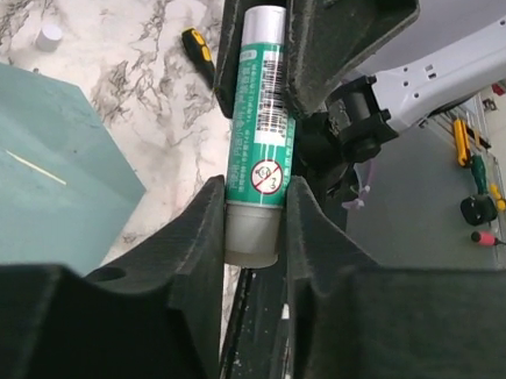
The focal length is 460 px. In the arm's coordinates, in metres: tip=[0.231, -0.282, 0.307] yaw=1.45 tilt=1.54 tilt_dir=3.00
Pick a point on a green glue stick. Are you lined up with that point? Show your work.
Green glue stick: at (263, 130)
Where the gripper would land if lowered straight down: (27, 348)
Offset right in the picture: about -0.013 m, ignoring height (the point only appears right of the landing spot because of the viewpoint)
Offset up in the picture: about 0.006 m
Picture right, in the arm's axes = (cos(yaw), sin(yaw)) = (cos(1.45), sin(1.45)) = (0.121, 0.993)
Picture up, in the arm's axes = (-sin(yaw), cos(yaw)) = (-0.993, 0.121)
Move = offset right * picture right + offset up * picture up = -0.013 * (0.121, 0.993) + 0.006 * (-0.993, 0.121) = (-0.008, -0.012) m
Goal = tip + move = (0.231, -0.282) + (-0.008, -0.012) = (0.223, -0.294) m
Distance to move = sqrt((-0.008)^2 + (-0.012)^2) = 0.014 m
Lined up (within 0.02 m)? 0.014 < 0.02, so yes
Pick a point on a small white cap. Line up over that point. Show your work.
Small white cap: at (253, 226)
Where the gripper would land if lowered straight down: (27, 348)
Offset right in the picture: about -0.005 m, ignoring height (the point only appears right of the landing spot because of the viewpoint)
Offset up in the picture: about -0.017 m, ignoring height (the point only appears above the landing spot because of the viewpoint)
Picture right, in the arm's axes = (cos(yaw), sin(yaw)) = (cos(1.45), sin(1.45)) = (0.121, 0.993)
Picture up, in the arm's axes = (-sin(yaw), cos(yaw)) = (-0.993, 0.121)
Move = offset right * picture right + offset up * picture up = -0.005 * (0.121, 0.993) + (-0.017) * (-0.993, 0.121) = (0.016, -0.007) m
Goal = tip + move = (0.231, -0.282) + (0.016, -0.007) = (0.247, -0.289) m
Distance to move = sqrt(0.016^2 + (-0.007)^2) = 0.017 m
Lined up to begin with (within 0.02 m)? 0.017 < 0.02, so yes
